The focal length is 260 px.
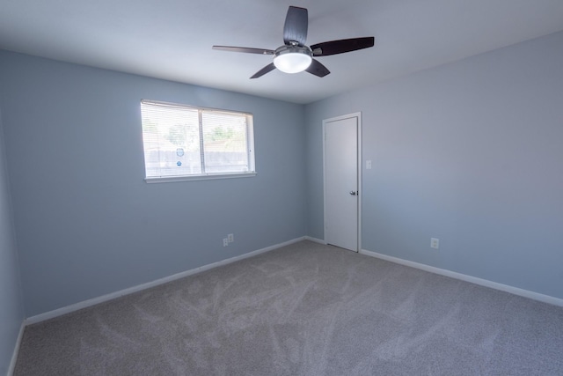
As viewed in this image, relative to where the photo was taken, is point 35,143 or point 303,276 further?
point 303,276

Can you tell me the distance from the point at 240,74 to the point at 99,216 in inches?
84.5

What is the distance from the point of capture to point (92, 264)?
8.64ft

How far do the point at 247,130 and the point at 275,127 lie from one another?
496mm

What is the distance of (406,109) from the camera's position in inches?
128

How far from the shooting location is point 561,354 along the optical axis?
1.80m

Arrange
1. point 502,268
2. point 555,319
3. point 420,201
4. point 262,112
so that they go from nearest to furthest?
point 555,319
point 502,268
point 420,201
point 262,112

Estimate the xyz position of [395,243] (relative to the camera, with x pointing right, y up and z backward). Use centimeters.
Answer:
(156, -76, -351)

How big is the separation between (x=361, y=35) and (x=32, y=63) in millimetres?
2908

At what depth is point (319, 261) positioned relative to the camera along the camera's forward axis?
11.9ft

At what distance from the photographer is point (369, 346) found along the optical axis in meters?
1.93

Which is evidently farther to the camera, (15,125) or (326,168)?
(326,168)

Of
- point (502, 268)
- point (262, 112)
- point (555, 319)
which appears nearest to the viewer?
point (555, 319)

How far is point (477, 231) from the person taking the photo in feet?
9.14

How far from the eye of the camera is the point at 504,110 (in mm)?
2529

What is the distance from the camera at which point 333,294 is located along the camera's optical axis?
271 centimetres

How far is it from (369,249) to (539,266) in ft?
5.94

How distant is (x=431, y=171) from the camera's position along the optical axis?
3090mm

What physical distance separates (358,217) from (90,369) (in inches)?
133

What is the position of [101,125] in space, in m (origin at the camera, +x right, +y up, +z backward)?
(-1.85, 0.64, -2.63)

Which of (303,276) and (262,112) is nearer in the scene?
(303,276)

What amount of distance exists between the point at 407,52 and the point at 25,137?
3.63 metres

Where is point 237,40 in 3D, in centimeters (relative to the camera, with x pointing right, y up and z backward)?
(-38, 126, -219)
